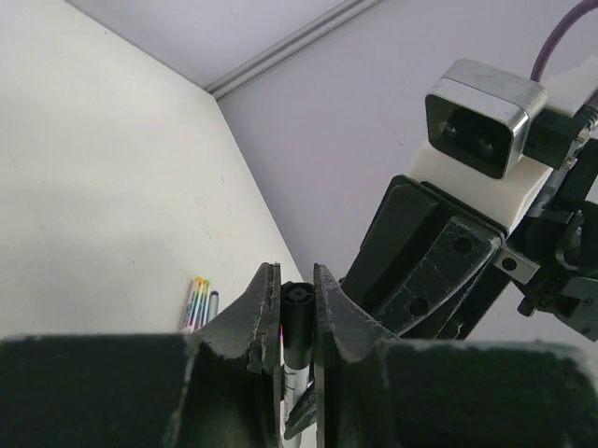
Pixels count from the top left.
For this image, determine the depth of the spot at 100,308.
A: 5 in
B: 10 in
Answer: B
whether the spot at 426,323 is farther from the viewer than the spot at 342,131
A: Yes
B: No
Answer: B
Give me the range from the camera to the spot at 570,132.
A: 10 in
B: 5 in
Answer: B
Could you estimate how far the spot at 541,86 is from the camera?
A: 12 in
B: 5 in
Answer: B
